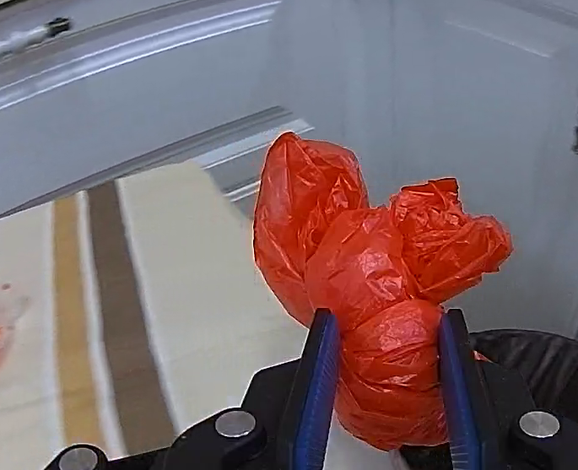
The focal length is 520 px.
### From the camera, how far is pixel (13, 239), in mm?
391 mm.

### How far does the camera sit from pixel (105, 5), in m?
0.492 m.

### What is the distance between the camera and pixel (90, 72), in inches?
20.7 in.

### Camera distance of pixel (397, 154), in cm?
72.1 cm.

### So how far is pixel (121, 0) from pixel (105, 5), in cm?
1.8 cm.

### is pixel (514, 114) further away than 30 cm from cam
Yes.

